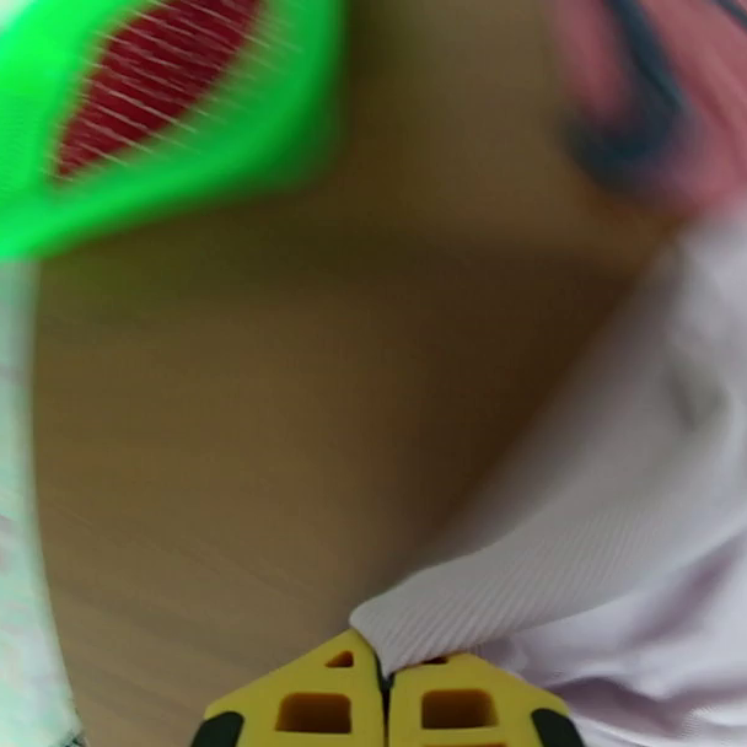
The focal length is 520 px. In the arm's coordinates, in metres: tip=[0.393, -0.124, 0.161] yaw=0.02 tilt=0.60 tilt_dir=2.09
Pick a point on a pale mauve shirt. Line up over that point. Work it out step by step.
Pale mauve shirt: at (724, 492)
Where the gripper would land: (499, 506)
Error right in the picture ≈ 0.107 m
Error up in the picture ≈ 0.006 m
Picture right, in the arm's axes = (cos(yaw), sin(yaw)) = (cos(0.02), sin(0.02)) = (1.000, 0.020)
Picture up, in the arm's axes = (-sin(yaw), cos(yaw)) = (-0.020, 1.000)
Move = error right × picture right + error up × picture up = 0.107 × (1.000, 0.020) + 0.006 × (-0.020, 1.000) = (0.107, 0.008) m
New position = tip + move = (0.393, -0.124) + (0.107, 0.008) = (0.500, -0.116) m
Distance to move = √(0.107² + 0.008²) = 0.107 m
Lined up before moving (within 0.02 m)? 0.107 ≥ 0.02, so no
